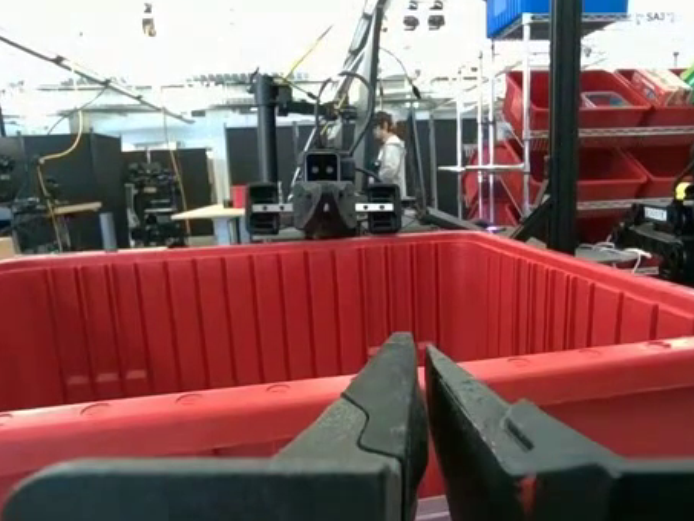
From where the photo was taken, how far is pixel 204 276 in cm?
56.0

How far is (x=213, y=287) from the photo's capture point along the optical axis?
561 millimetres

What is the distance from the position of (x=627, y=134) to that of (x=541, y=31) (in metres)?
0.599

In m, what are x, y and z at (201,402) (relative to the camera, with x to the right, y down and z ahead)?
(-0.053, 0.052, 0.182)

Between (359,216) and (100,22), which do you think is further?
(100,22)

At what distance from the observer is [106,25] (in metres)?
4.271

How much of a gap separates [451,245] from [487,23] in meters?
2.207

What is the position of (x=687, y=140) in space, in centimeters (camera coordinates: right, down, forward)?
(158.6, -56.2, 223.6)

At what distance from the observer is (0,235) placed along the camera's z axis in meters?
3.653

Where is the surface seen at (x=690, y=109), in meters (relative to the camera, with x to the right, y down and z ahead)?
(1.544, -0.679, 2.157)

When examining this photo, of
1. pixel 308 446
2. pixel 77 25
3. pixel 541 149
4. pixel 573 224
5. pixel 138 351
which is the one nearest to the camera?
pixel 308 446

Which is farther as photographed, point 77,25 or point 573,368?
point 77,25

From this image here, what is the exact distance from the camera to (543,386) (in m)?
0.199

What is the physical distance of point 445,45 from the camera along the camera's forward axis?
439.1cm

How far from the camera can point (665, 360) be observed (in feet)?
0.679

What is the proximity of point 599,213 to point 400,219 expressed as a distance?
78.57 inches

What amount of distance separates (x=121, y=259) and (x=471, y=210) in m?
2.744

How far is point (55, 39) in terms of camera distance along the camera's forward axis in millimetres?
4238

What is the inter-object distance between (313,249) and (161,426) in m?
0.404

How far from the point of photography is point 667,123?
2.202 m

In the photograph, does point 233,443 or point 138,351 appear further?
point 138,351

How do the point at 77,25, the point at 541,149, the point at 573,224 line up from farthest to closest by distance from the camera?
1. the point at 77,25
2. the point at 541,149
3. the point at 573,224

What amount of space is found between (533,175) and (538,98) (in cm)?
34.7
